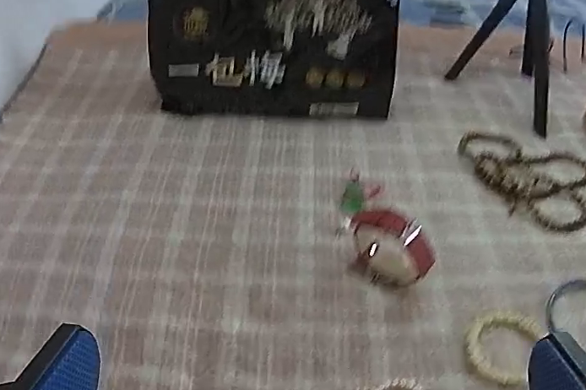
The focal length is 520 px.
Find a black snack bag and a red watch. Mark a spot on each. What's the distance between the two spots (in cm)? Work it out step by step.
Black snack bag: pixel (233, 42), depth ≈ 47.9 cm
Red watch: pixel (393, 248), depth ≈ 34.0 cm
Difference across the image ≈ 21.8 cm
Depth difference = 47.9 - 34.0 = 13.9 cm
Straight-line distance = √(difference across the image² + depth difference²) = √(21.8² + 13.9²) = 25.9 cm
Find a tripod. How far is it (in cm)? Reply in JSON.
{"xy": [539, 42], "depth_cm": 49.5}
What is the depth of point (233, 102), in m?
0.508
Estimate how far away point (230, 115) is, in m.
0.519
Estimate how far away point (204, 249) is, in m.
0.381
